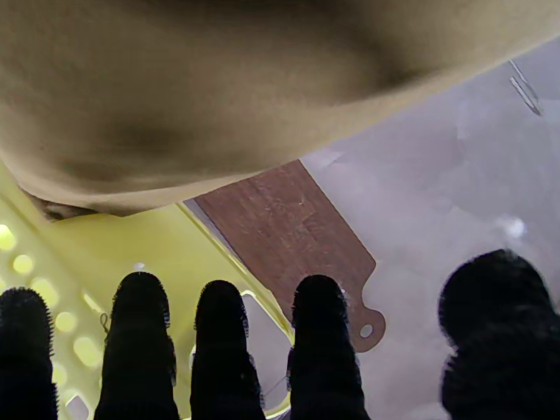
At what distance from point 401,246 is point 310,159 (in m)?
0.18

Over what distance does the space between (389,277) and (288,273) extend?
15.2 cm

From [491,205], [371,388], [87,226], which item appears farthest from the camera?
[491,205]

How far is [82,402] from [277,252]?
0.37 metres

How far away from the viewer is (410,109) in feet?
2.25

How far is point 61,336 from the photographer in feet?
0.58

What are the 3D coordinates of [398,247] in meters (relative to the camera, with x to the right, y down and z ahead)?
(0.166, 0.055, 0.600)

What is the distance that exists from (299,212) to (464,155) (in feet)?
1.05

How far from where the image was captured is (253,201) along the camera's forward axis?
0.54 metres

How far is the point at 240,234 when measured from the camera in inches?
20.41

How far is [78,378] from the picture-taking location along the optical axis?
0.17 m

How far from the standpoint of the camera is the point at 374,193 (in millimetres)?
613

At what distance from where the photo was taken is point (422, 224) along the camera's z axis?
62.7 cm

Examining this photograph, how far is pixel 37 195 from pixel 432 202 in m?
0.58

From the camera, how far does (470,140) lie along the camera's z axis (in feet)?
2.33

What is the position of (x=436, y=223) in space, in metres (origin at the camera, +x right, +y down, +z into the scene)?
(0.232, 0.021, 0.638)

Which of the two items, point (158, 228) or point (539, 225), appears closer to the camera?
point (158, 228)

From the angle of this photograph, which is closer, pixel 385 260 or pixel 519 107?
pixel 385 260

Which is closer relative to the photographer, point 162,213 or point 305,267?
point 162,213

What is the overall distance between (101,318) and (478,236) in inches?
24.18

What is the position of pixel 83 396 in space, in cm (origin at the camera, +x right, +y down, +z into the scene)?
(-9.1, 8.6, 17.3)

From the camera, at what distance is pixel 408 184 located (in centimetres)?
63.9

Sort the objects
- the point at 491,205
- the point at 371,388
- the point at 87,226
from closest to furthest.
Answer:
the point at 87,226
the point at 371,388
the point at 491,205
